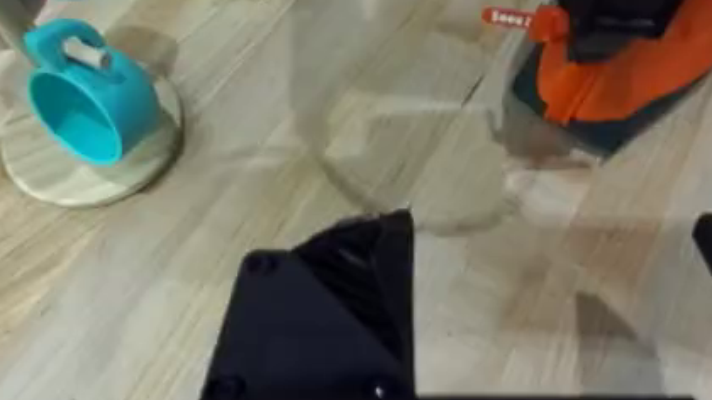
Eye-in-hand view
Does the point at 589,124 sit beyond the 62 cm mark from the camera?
no
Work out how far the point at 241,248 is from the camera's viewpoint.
35.1 cm
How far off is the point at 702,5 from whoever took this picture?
30.2 cm
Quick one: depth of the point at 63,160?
36.9 cm
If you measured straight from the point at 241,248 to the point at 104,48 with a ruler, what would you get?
12.3 cm
